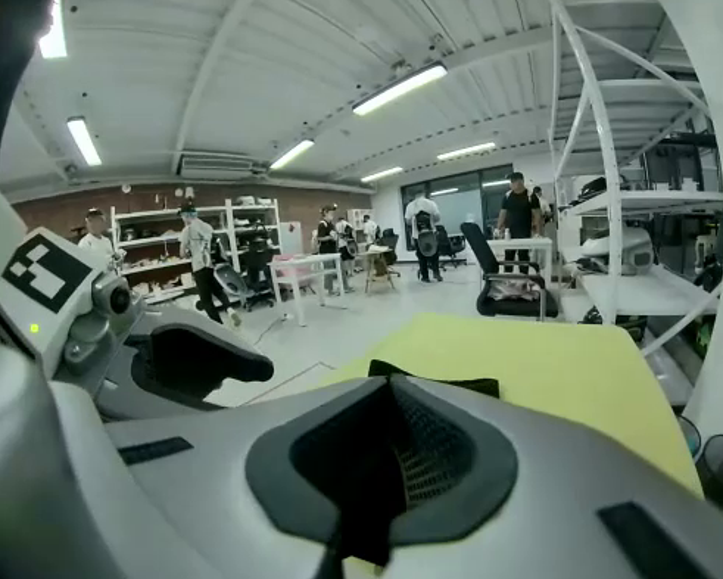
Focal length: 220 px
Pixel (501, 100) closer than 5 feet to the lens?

No

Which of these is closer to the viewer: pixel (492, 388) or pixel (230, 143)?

Pixel (492, 388)

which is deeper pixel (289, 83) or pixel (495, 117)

Pixel (495, 117)

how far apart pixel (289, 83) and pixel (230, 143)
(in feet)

~5.8 feet

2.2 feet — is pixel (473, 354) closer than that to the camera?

Yes

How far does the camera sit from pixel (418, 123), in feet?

~10.4 feet

